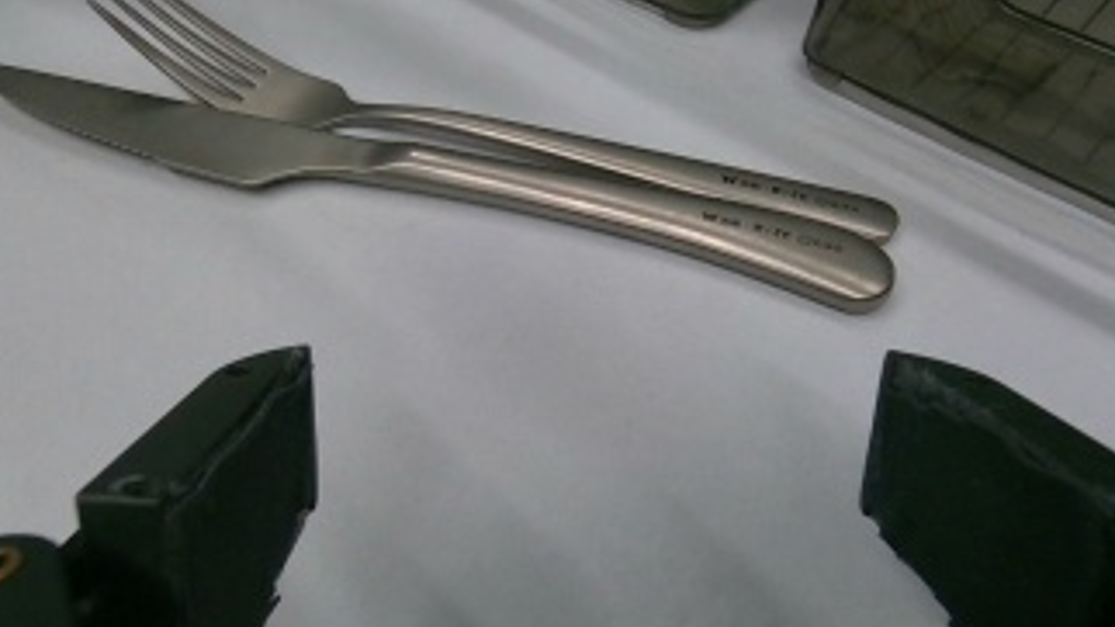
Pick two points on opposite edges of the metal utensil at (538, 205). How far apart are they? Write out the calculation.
True span: about 21.3 cm
Opposite edges: (2, 95), (891, 278)
Span in the image = sqrt((891 - 2)^2 + (278 - 95)^2) = 908 px
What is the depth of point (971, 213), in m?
0.162
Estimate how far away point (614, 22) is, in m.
0.206
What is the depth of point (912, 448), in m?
0.083
